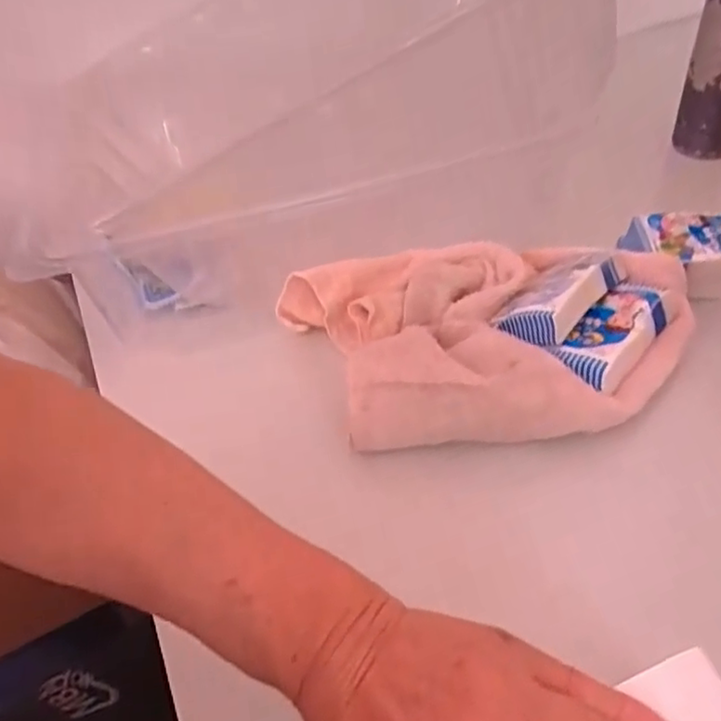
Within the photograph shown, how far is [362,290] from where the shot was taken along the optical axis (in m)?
0.496

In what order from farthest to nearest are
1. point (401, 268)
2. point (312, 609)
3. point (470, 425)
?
point (401, 268) → point (470, 425) → point (312, 609)

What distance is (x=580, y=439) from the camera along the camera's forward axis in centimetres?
43.1

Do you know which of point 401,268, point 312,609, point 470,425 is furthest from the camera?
point 401,268

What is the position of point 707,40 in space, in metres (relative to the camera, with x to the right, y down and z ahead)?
(0.337, -0.311, 0.579)

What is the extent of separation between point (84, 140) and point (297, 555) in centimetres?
51.1

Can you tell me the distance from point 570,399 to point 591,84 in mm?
249

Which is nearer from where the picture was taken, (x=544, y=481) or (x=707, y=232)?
(x=544, y=481)

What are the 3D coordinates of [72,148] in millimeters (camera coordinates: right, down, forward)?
(-282, -208, 630)

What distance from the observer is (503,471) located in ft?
1.467

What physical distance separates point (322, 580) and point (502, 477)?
20.7 cm

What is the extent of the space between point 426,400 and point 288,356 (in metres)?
0.144

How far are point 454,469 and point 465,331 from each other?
0.101 m

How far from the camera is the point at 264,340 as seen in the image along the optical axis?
506 millimetres

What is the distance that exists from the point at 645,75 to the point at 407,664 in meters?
0.483

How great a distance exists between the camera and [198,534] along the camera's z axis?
27.2cm

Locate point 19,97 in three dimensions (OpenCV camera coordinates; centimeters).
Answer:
(-28.7, -22.3, 54.4)

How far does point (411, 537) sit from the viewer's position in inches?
18.17

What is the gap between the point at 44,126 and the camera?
59.7 cm

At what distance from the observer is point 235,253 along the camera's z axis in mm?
529

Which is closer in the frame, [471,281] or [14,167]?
[471,281]

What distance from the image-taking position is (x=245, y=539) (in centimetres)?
28.1
